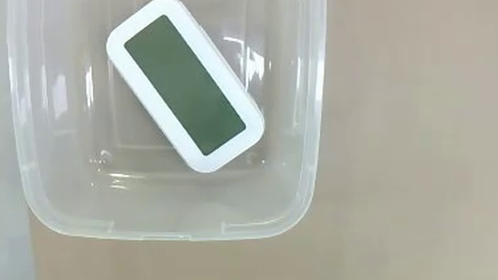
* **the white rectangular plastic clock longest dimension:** 13.6 cm
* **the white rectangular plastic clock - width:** 7.1 cm
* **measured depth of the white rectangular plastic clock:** 35.7 cm
